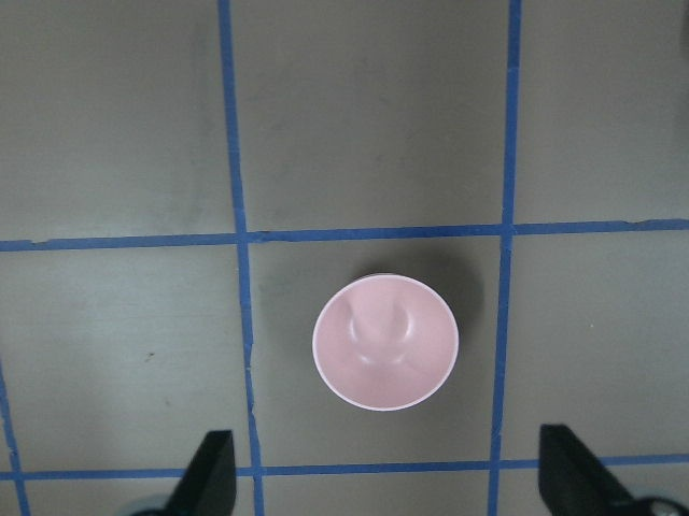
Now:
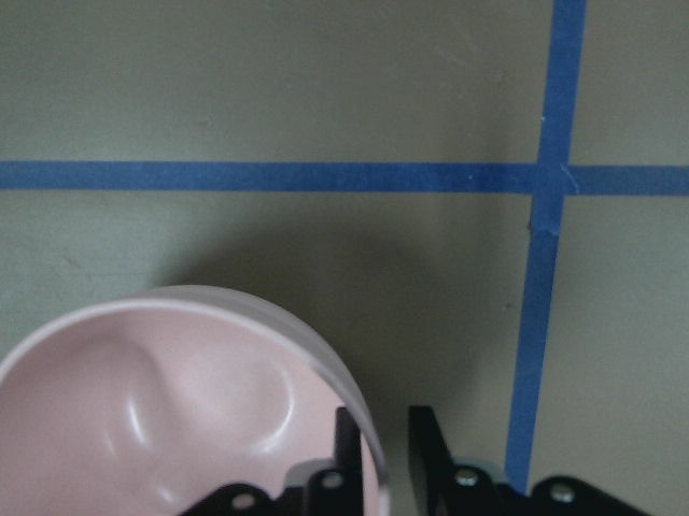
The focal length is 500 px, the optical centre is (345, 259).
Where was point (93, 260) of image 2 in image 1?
[325, 269]
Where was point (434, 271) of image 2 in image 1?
[464, 266]
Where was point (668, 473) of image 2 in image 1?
[564, 348]
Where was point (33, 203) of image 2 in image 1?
[303, 246]
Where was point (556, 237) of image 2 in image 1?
[510, 251]
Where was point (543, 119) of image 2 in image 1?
[502, 208]
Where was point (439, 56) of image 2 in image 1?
[463, 187]
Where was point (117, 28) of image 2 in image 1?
[344, 180]
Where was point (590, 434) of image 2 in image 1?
[530, 332]
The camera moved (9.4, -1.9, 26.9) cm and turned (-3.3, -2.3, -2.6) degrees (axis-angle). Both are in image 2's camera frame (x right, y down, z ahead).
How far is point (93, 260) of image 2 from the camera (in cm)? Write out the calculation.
Same point in image 1: (325, 269)
Lens distortion: small
Corrected for the turn = (325, 269) rotated by (3.3, 2.3, 2.6) degrees = (345, 240)
Shift in x = 345 - 93 = 252 px
Pixels from centre = 345 - 345 = 0 px
Depth = (focal length * move right - pixels from centre * move ahead) / shift = (500 * 9.4 - 0 * 26.9) / 252 = (4700 - 0) / 252 = 4700 / 252 = 18.7 cm
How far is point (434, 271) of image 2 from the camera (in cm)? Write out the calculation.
Same point in image 1: (464, 266)
Lens distortion: small
Corrected for the turn = (464, 266) rotated by (3.3, 2.3, 2.6) degrees = (486, 243)
Shift in x = 486 - 434 = 52 px
Pixels from centre = 486 - 345 = 141 px
Depth = (focal length * move right - pixels from centre * move ahead) / shift = (500 * 9.4 - 141 * 26.9) / 52 = (4700 - 3792.9) / 52 = 907.1 / 52 = 17.4 cm
